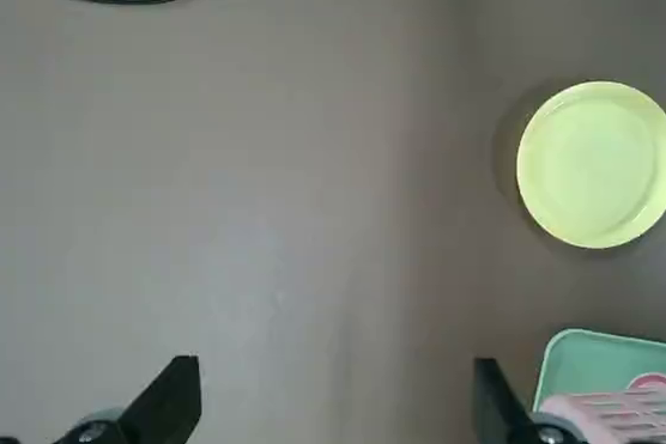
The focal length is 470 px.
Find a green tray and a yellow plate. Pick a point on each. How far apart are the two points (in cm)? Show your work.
Green tray: at (583, 363), depth ≈ 54.6 cm
Yellow plate: at (599, 151), depth ≈ 53.0 cm
Difference across the image ≈ 24.9 cm
Depth difference = 54.6 − 53.0 = 1.6 cm
Straight-line distance = √(difference across the image² + depth difference²) = √(24.9² + 1.6²) = 25.0 cm
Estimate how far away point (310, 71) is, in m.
0.524
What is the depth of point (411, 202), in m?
0.534
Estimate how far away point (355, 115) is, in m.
0.527
